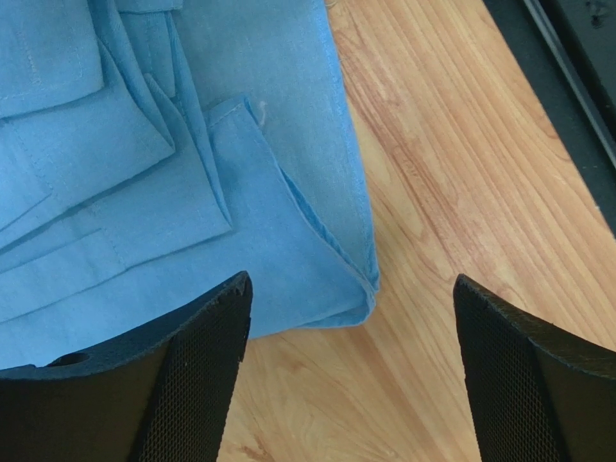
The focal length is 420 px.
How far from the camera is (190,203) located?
0.194 m

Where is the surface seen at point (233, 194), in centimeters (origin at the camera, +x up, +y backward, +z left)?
(1.7, -19.2, 3.3)

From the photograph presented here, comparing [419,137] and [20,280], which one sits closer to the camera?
[419,137]

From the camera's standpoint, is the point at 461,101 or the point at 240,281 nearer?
the point at 240,281

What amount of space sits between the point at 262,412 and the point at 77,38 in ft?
0.596

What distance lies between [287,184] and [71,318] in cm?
12.5

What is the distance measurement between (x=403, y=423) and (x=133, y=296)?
14.5cm

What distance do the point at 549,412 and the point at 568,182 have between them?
13.8 centimetres

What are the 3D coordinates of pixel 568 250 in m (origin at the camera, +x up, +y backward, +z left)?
(-0.009, -0.180, -0.121)

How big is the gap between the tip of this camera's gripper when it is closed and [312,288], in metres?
0.049

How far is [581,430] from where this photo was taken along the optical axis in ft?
0.200

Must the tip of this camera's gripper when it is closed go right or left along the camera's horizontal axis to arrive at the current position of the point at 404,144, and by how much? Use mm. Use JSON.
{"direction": "right", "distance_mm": 27}

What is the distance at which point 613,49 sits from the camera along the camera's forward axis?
0.533 feet

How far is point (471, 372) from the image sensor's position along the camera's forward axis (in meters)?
0.122

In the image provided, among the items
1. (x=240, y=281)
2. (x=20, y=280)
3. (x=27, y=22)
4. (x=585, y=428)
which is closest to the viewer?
(x=585, y=428)

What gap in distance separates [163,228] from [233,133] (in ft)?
0.179

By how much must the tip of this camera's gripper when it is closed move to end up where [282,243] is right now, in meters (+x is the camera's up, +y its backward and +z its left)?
(0.015, -0.046, 0.027)

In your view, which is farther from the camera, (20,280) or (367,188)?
(20,280)

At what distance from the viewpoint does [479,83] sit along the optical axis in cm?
17.4

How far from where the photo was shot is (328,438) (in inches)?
8.19

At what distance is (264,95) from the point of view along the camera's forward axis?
0.186 m

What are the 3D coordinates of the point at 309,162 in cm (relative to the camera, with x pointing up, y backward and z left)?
(3.0, -18.7, -0.1)

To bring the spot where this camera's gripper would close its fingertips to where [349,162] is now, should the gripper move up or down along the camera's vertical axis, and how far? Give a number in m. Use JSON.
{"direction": "up", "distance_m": 0.051}

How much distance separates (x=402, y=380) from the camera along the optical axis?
19.9 centimetres

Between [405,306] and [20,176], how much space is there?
0.593ft

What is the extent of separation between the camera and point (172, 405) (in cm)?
8.8

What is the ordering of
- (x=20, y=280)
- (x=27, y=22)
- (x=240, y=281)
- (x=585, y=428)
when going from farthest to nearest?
(x=20, y=280) → (x=27, y=22) → (x=240, y=281) → (x=585, y=428)
